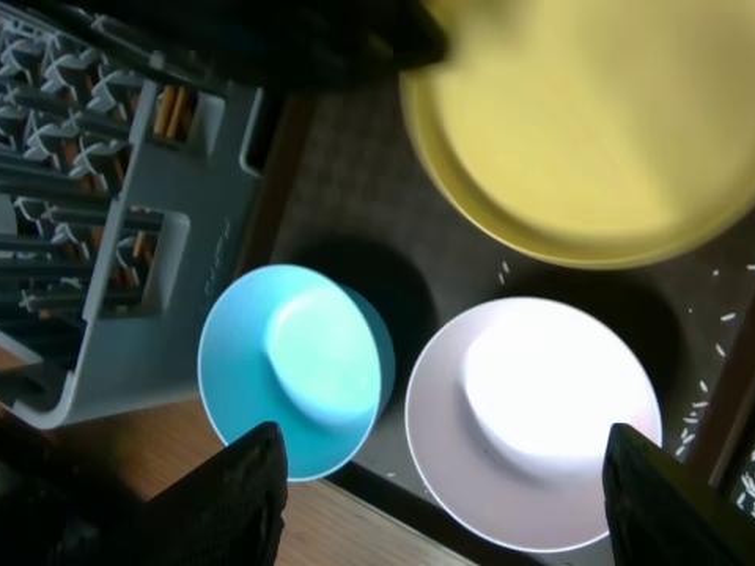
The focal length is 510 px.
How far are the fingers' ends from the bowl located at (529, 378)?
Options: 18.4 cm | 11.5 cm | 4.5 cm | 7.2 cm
18.4 cm
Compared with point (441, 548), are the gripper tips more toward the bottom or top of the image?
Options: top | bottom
top
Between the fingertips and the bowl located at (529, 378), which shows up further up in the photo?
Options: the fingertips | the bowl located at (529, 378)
the bowl located at (529, 378)
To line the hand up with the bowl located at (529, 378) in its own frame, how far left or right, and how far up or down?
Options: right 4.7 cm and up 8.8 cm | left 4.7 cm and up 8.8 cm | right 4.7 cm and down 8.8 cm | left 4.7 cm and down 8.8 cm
right 4.7 cm and down 8.8 cm
